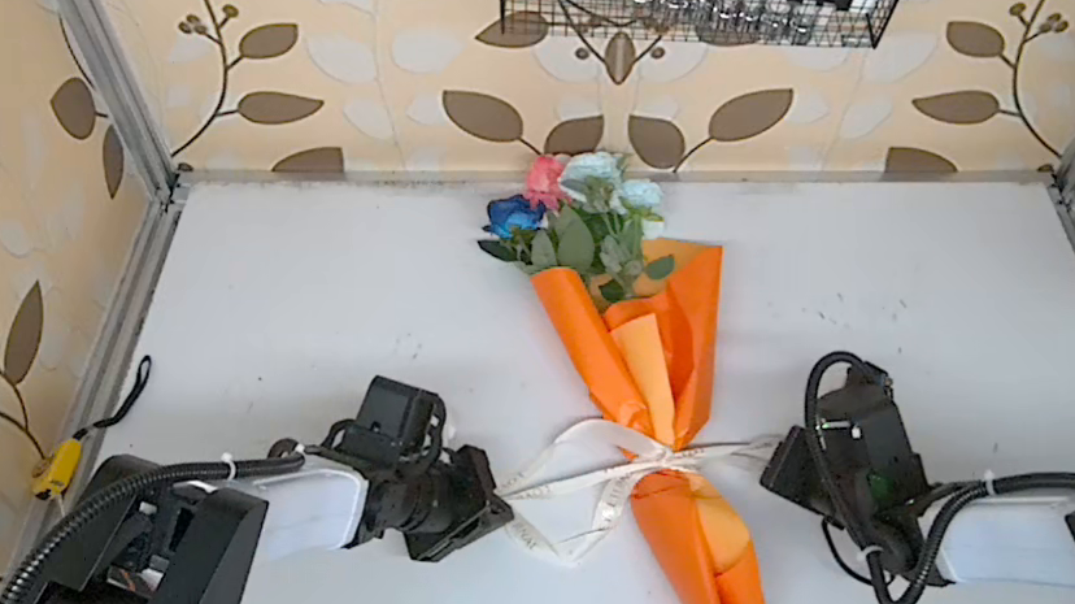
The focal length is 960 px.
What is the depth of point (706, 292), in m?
1.024
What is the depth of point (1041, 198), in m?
1.214
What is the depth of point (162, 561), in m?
0.526
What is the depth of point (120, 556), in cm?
52.0
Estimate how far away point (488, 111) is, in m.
1.189
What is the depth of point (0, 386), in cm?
94.1
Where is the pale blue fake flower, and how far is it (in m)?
(610, 212), 1.161 m
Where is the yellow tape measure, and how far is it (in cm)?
(62, 468), 98.2 cm
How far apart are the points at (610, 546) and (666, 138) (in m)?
0.539
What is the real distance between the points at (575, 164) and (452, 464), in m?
0.427
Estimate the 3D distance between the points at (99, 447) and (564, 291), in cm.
51.5
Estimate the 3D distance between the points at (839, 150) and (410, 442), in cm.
72.0
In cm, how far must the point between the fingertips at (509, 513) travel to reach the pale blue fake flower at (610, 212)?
39.8
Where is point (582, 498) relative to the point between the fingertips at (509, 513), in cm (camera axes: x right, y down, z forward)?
7.1, -1.7, -0.5
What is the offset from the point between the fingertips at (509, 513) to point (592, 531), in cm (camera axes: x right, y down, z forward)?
8.1, 1.6, -0.8
